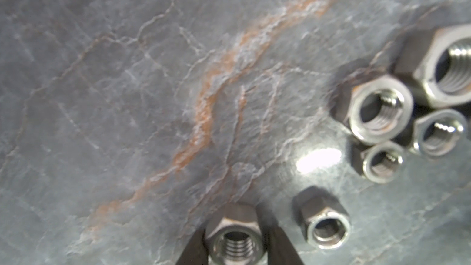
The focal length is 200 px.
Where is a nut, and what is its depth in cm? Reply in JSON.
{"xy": [448, 63], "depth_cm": 7.5}
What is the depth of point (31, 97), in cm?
8.0
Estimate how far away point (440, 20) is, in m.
0.07
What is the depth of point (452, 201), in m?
0.09
